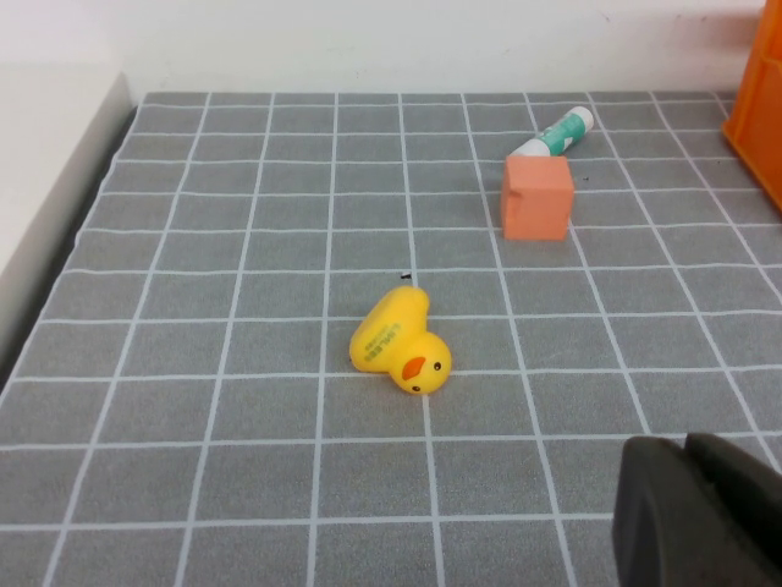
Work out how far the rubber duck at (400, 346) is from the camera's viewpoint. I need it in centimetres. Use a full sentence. The depth of the rubber duck at (400, 346) is 33.3 centimetres.
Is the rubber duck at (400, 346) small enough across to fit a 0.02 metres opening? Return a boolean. False
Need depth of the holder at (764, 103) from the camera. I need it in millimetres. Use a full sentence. The holder at (764, 103) appears at a camera distance of 482 millimetres.
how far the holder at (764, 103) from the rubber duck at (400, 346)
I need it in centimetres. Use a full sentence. The real-world distance between the holder at (764, 103) and the rubber duck at (400, 346) is approximately 31.8 centimetres.
